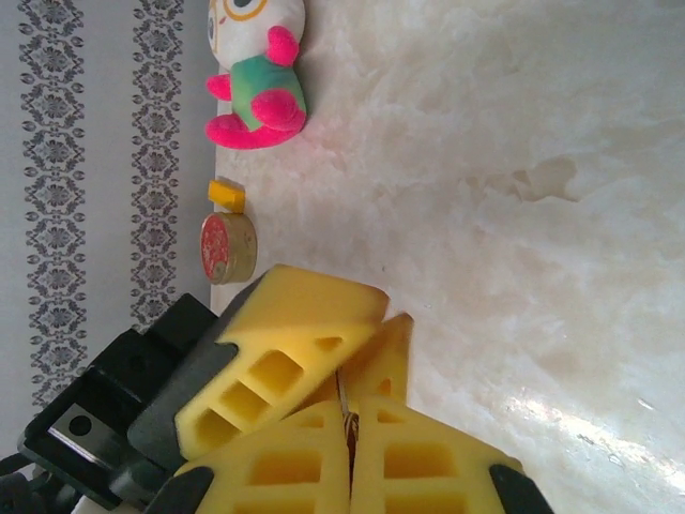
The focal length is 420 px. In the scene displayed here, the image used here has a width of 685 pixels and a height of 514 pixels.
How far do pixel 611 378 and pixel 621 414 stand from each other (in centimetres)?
2.0

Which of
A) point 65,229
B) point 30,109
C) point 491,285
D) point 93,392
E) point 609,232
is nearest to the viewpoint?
point 93,392

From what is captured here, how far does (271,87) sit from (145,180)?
0.341 meters

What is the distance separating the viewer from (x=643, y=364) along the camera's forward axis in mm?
225

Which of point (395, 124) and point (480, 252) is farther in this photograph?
point (395, 124)

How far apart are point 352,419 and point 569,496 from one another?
0.254 meters

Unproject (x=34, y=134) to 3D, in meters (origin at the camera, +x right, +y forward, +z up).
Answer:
(-0.412, 0.557, 0.170)

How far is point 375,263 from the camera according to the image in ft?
1.258

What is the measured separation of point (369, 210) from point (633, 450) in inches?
10.11

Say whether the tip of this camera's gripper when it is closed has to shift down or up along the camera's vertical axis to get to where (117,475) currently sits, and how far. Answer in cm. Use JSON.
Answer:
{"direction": "down", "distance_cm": 2.7}

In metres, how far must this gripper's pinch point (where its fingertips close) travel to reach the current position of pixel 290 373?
0.020

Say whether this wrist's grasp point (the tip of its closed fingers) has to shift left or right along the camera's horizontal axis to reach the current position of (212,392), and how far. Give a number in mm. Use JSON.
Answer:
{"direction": "left", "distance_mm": 33}

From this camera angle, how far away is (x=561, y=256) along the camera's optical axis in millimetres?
257

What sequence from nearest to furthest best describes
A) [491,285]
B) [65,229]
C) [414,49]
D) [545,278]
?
[545,278] < [491,285] < [414,49] < [65,229]

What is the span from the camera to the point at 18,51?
53.3 cm

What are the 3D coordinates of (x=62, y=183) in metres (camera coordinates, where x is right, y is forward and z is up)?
(-0.394, 0.586, 0.109)

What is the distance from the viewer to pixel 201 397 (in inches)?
4.06

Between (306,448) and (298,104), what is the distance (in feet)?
1.320

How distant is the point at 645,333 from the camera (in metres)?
0.224

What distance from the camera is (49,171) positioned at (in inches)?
22.62

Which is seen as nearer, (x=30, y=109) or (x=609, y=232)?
(x=609, y=232)

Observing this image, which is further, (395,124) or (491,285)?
(395,124)

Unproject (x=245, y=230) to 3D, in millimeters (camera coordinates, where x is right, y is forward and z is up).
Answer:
(-127, 550, 40)

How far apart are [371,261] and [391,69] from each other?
168 millimetres

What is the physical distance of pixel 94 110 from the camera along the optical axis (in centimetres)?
59.5

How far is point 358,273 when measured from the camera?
0.402 m

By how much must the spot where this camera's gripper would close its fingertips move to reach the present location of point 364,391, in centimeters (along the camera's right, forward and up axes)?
(0.5, 1.1, 0.3)
